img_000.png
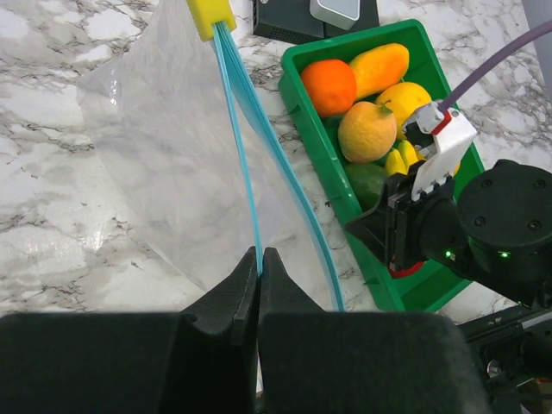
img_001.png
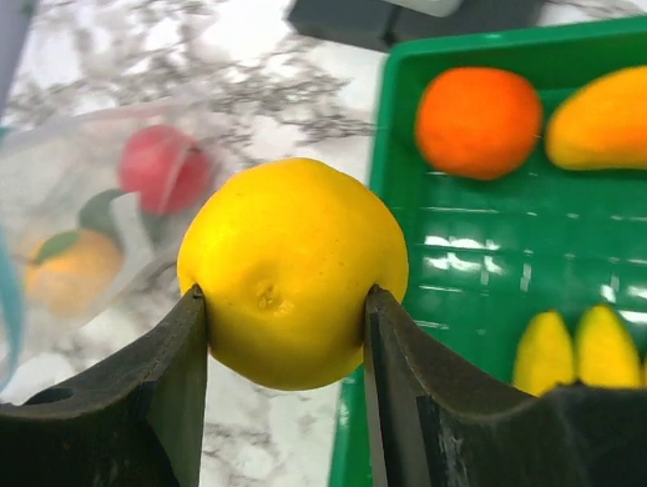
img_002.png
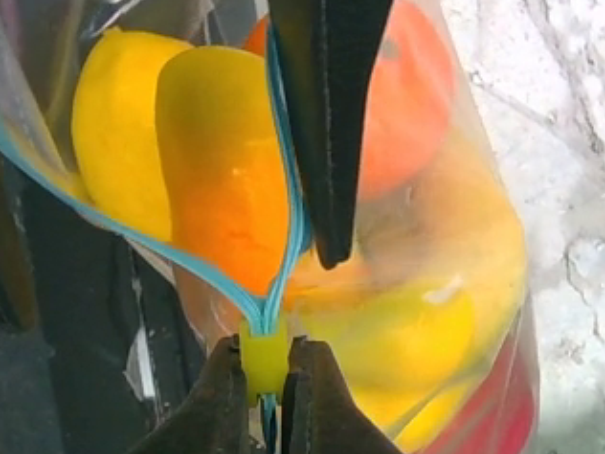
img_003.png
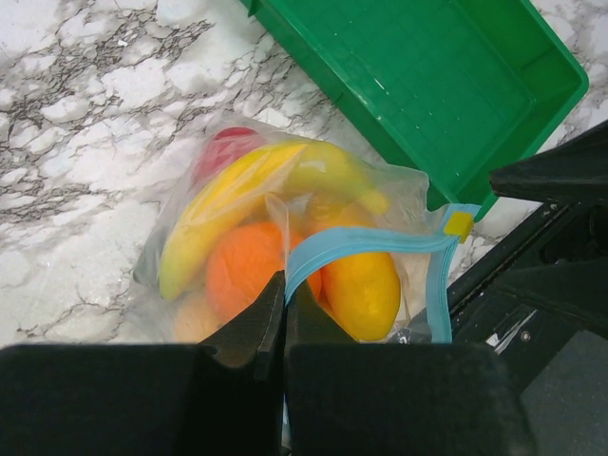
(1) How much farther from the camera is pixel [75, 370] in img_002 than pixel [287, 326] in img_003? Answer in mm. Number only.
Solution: 350
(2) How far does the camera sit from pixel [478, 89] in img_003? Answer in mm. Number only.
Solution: 455
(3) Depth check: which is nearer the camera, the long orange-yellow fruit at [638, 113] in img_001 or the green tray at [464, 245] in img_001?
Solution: long orange-yellow fruit
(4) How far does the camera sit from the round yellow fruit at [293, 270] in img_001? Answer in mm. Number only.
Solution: 131
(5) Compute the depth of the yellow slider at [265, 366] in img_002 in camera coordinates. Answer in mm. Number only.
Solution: 120
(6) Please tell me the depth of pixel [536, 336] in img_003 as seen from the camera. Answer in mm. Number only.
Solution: 443
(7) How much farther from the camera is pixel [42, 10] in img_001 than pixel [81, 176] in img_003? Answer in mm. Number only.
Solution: 313
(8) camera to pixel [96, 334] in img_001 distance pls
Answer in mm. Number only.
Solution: 506
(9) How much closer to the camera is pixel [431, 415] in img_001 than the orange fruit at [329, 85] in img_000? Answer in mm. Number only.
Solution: 349
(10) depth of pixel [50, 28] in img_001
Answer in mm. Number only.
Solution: 634
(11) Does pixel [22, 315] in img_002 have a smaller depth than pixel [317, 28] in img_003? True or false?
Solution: true
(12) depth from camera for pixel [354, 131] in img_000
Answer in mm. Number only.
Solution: 421
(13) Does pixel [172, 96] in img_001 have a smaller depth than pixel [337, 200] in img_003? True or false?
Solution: false
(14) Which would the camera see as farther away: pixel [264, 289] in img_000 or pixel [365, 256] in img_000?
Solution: pixel [365, 256] in img_000
